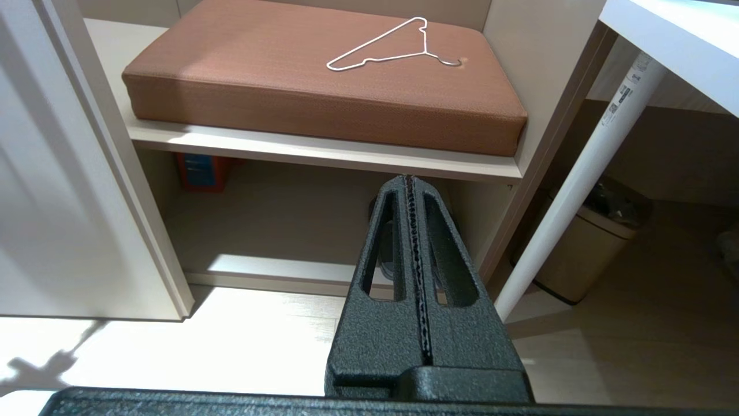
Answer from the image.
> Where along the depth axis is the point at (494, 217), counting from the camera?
Roughly 75.0 cm.
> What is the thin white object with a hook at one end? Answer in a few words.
A clothes hanger
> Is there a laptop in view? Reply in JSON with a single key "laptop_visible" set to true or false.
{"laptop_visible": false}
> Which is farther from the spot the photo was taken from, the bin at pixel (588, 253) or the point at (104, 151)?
The bin at pixel (588, 253).
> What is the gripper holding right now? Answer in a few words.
Nothing, it's closed and empty
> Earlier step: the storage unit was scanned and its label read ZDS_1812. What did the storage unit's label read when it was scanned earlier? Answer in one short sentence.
The storage unit's label read ZDS_1812.
